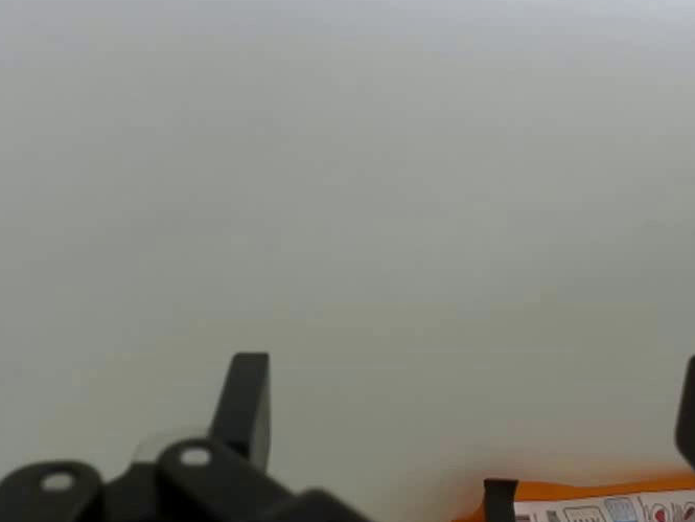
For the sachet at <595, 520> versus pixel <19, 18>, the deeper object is the sachet at <595, 520>.
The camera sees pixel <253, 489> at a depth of 10 centimetres.
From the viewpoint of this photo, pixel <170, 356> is 38 centimetres away.
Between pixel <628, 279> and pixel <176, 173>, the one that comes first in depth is pixel <176, 173>.
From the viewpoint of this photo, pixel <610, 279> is 42 centimetres away.
